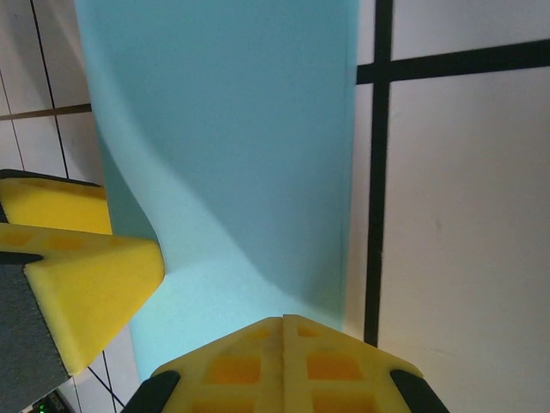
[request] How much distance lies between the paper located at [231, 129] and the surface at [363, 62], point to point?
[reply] 1.7 inches
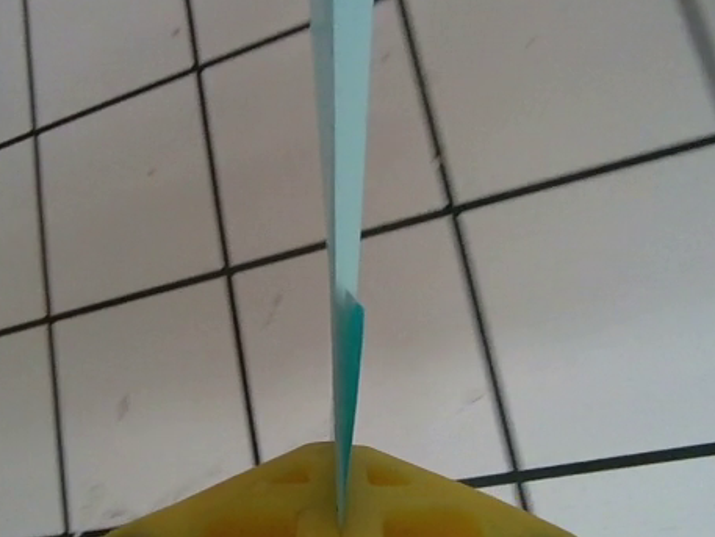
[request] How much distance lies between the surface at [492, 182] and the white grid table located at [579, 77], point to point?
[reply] 2.0 inches
